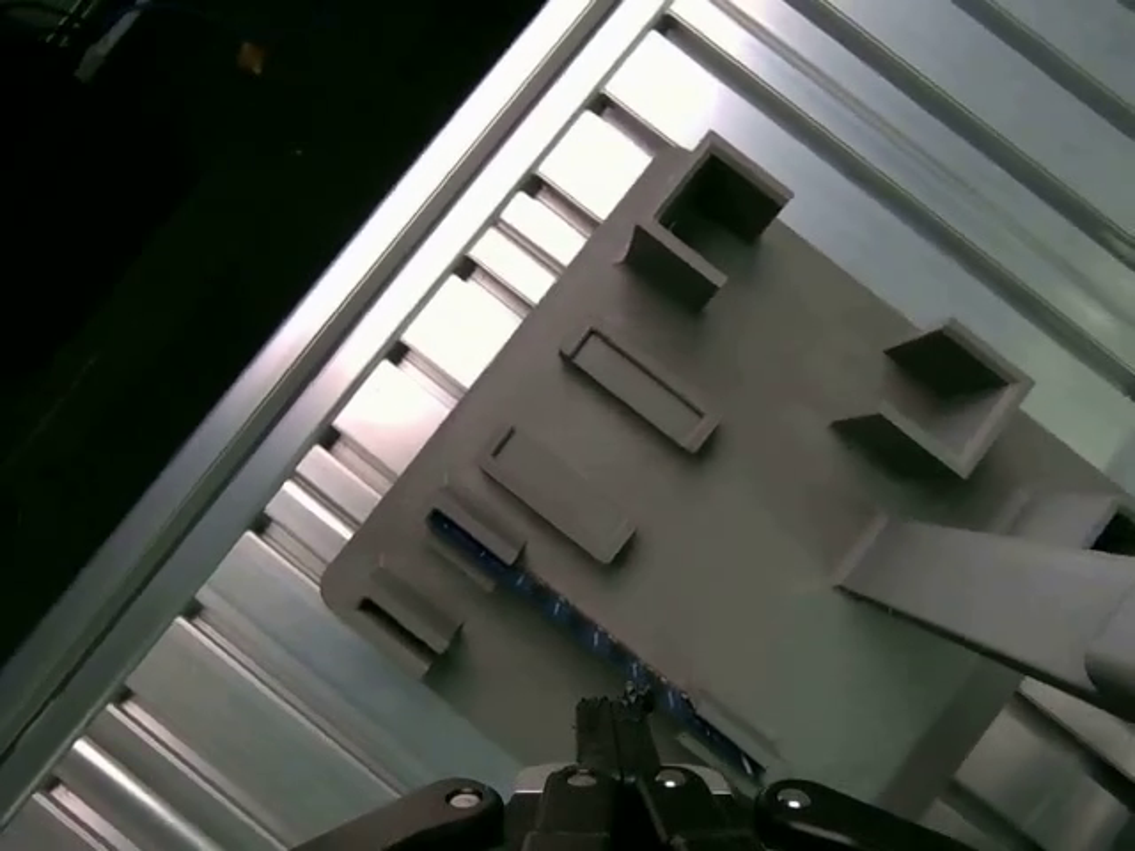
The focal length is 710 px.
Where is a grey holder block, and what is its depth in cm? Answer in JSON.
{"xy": [628, 373], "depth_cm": 23.9}
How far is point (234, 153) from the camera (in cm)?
105.9
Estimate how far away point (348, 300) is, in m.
0.25
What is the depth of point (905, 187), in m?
0.26
